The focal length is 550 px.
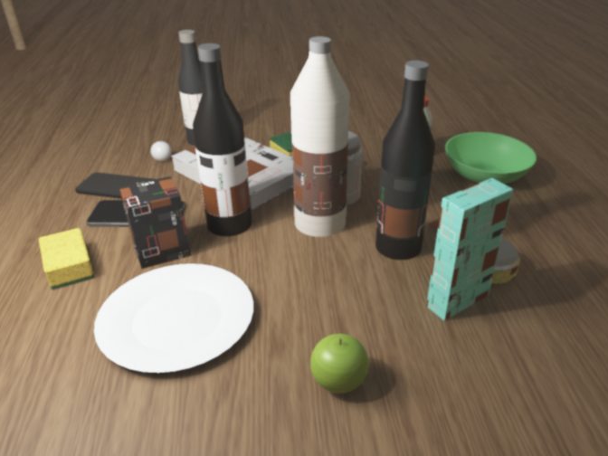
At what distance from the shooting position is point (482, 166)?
1095mm

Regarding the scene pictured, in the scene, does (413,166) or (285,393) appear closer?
(285,393)

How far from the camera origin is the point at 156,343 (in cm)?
72.2

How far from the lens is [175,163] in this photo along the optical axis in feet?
3.589

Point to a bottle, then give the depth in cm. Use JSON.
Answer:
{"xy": [405, 172], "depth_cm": 76.7}

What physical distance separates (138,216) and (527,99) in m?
1.062

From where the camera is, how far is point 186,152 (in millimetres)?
1104

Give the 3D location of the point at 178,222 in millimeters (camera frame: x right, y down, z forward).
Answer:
(-187, -9, 835)

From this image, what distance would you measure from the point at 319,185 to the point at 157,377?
1.201ft

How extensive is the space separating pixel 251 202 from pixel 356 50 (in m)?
0.962

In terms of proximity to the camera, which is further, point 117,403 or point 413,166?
point 413,166

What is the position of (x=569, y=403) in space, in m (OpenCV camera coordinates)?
(0.315, 0.208, 0.629)

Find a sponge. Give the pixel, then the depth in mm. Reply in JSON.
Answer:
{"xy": [65, 259], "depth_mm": 818}

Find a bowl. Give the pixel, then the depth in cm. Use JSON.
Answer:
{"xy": [489, 156], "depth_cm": 111.3}

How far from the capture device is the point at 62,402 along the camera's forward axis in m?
0.656

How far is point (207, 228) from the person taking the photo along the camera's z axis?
36.94 inches

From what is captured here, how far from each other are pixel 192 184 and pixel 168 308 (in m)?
0.349

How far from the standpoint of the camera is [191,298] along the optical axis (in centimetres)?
79.1

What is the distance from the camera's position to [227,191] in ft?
2.854

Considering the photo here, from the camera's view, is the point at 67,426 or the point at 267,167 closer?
the point at 67,426
